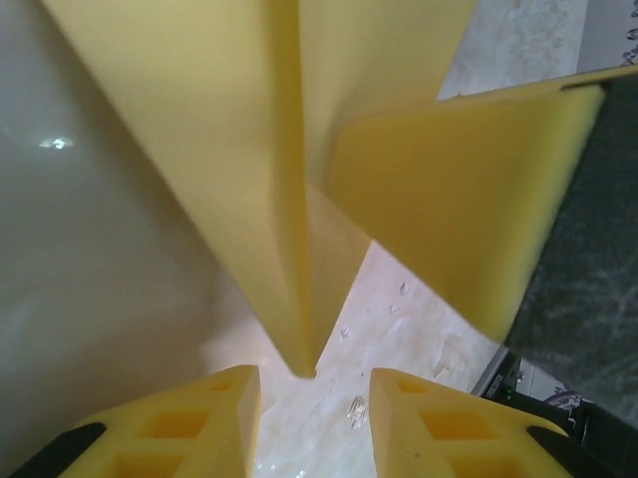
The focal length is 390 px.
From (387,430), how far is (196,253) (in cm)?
5.4

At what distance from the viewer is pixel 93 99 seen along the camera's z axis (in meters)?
0.066

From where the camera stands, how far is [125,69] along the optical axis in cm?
5.8

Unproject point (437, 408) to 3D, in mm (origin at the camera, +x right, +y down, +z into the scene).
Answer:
(22, 30, 70)

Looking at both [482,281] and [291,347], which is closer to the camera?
[482,281]

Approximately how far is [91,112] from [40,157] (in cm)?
1.1

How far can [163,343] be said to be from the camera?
0.086m

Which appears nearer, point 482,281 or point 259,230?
point 482,281

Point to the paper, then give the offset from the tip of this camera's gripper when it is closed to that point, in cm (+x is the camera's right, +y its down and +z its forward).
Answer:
[270,149], offset (-0.8, -5.0, -2.7)

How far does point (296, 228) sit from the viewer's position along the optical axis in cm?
7.2

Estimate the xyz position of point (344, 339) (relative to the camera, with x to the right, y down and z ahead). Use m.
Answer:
(0.012, 0.036, 0.148)

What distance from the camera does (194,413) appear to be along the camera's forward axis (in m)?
0.070

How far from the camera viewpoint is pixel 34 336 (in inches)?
2.60

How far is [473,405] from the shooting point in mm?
70

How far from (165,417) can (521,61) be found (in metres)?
0.307

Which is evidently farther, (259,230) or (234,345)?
(234,345)

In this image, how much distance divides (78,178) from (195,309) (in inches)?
1.51

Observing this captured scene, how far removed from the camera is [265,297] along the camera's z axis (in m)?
0.076
